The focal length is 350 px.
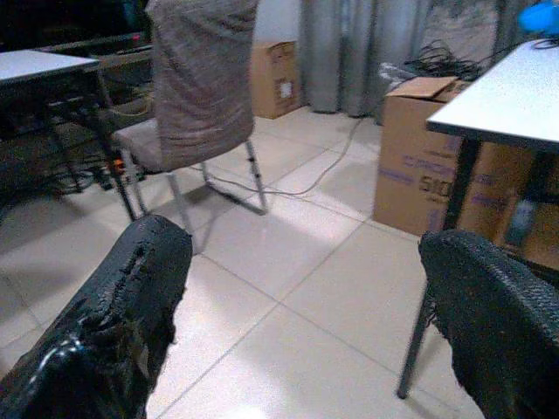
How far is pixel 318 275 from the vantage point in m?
1.20

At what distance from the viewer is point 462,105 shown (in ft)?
1.87

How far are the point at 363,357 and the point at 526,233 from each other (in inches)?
21.47

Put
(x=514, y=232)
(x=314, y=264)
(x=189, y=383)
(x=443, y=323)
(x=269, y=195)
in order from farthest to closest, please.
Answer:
1. (x=269, y=195)
2. (x=314, y=264)
3. (x=189, y=383)
4. (x=514, y=232)
5. (x=443, y=323)

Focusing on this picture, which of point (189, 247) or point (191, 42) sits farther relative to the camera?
point (191, 42)

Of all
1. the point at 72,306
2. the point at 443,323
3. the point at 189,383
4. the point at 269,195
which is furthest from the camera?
the point at 269,195

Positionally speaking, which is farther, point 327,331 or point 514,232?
point 327,331

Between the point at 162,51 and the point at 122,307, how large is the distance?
1005mm

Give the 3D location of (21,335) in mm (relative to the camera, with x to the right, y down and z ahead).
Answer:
(-791, 401, 1086)

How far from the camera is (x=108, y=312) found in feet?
0.20

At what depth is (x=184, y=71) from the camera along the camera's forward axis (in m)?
0.98

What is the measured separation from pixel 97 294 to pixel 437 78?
1.42m

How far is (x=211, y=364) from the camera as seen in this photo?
952mm

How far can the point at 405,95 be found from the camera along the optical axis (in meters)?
1.13

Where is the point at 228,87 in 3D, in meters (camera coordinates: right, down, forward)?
(-0.162, -0.371, 1.122)

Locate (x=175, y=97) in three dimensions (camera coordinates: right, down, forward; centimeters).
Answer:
(-30.1, -31.1, 102.2)

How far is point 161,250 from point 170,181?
1178mm

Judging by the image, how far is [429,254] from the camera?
0.318ft

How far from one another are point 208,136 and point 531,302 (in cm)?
116.1

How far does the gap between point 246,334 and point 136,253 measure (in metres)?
1.02

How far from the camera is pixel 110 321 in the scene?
6.1cm

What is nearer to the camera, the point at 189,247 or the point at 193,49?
the point at 189,247

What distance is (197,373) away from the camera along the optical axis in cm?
93.4
